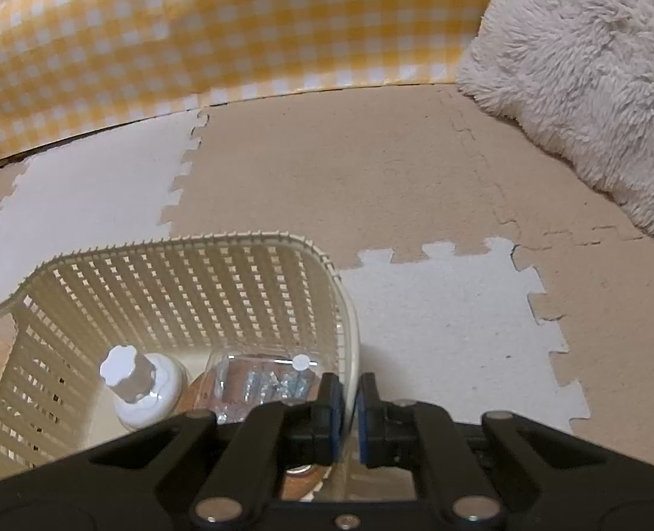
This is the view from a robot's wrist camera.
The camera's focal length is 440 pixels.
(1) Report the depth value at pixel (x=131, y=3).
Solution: Roughly 39.2 cm.
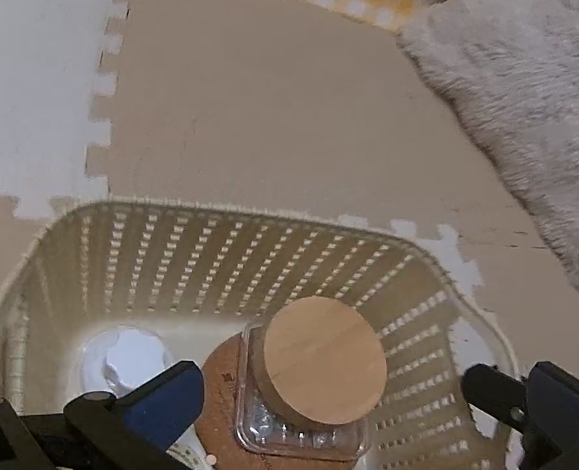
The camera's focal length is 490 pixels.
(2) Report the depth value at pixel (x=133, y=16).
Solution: Roughly 37.7 cm.
